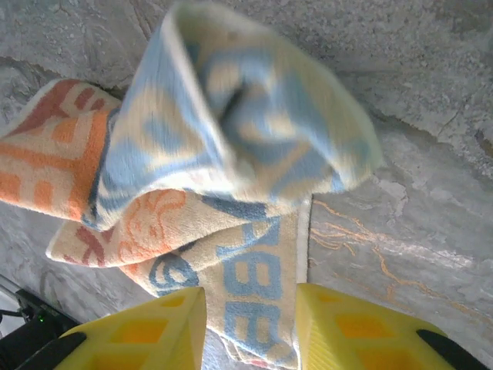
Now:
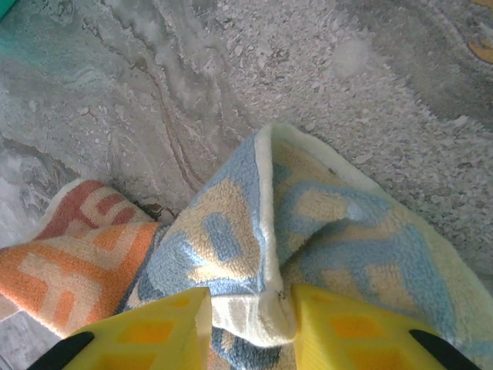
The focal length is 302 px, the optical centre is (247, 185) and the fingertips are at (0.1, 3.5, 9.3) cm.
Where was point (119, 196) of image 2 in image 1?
[91, 90]
